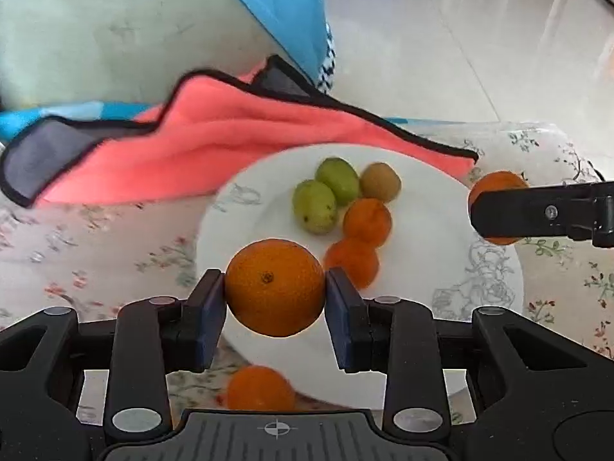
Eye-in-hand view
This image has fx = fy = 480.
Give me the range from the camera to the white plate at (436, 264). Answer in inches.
about 11.5 in

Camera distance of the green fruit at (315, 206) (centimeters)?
about 29.6 cm

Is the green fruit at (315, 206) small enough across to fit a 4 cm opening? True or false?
true

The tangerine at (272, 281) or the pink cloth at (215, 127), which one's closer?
the tangerine

